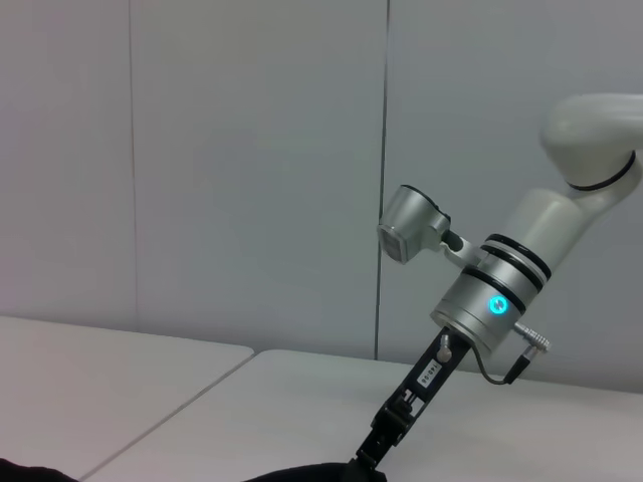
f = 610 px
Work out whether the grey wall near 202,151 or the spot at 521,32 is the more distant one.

The grey wall near 202,151.

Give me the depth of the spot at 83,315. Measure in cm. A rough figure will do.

About 97cm.

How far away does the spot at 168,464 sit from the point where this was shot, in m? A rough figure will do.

About 0.54m.

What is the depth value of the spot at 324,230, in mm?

About 841mm.

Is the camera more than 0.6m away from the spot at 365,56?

Yes.

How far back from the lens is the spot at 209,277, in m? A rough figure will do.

About 0.90m.

